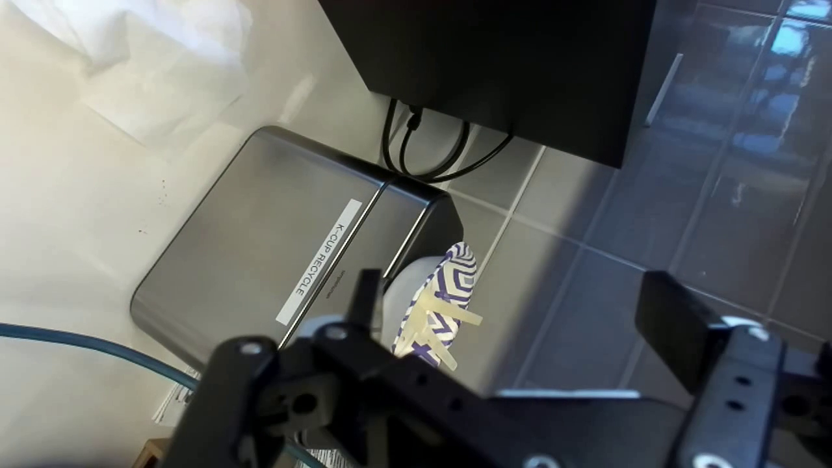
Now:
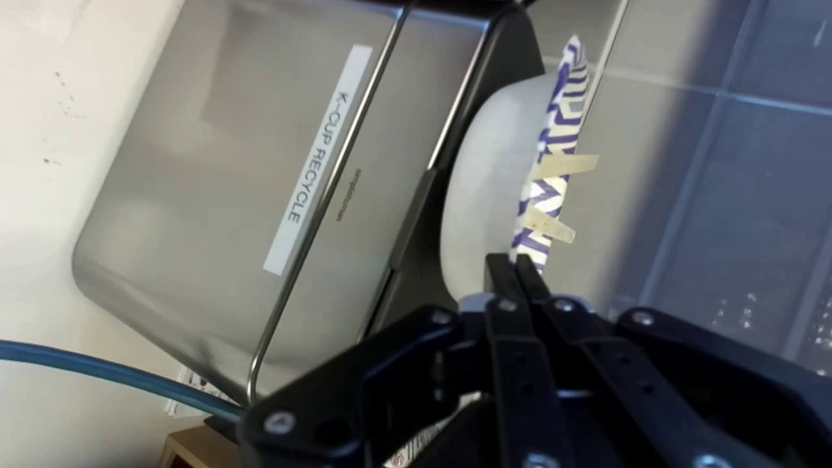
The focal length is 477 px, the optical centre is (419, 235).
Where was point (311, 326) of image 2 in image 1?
hidden
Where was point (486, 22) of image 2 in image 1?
[428, 201]
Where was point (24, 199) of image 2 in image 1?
[120, 253]
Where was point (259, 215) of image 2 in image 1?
[277, 287]
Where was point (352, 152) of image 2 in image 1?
[341, 260]
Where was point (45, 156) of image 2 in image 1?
[140, 229]
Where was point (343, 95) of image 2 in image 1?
[340, 226]
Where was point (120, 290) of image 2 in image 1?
[168, 321]
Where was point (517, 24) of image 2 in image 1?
[445, 205]
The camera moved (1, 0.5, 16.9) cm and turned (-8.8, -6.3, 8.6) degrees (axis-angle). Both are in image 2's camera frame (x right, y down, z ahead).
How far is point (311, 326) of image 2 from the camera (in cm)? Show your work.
In image 1: hidden, so can't triangulate
Estimated depth ≈ 21.8 cm
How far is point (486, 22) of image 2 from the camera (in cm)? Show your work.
In image 1: (428, 201)
Lens distortion: small
Corrected for the turn = (428, 201) rotated by (8.8, 6.3, -8.6) degrees = (471, 121)
Shift in y = 121 - 22 = 99 px
Pixels from centre = 121 - 235 = -114 px
Depth = (focal length · move down - pixels from centre · move ahead) / shift = (477 · 0.5 - (-114) · 16.9) / 99 = (238.5 - (-1926.6)) / 99 = 2165.1 / 99 = 21.9 cm
